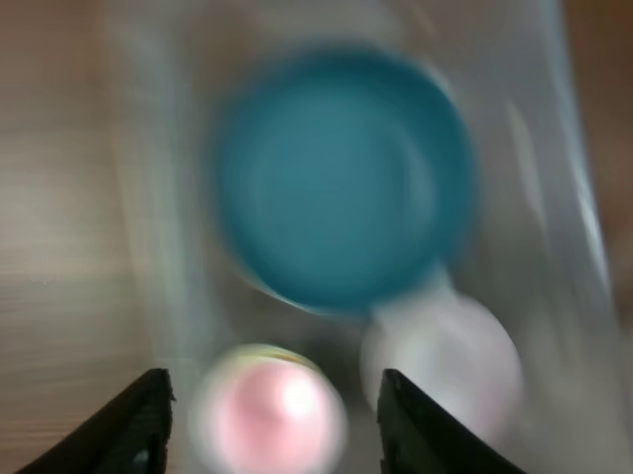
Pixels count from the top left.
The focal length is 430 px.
* **the blue bowl located at 346,177 width:** 20.9 cm
* **3D dist the round pink bowl located at 269,410 to the blue bowl located at 346,177:** 20.4 cm
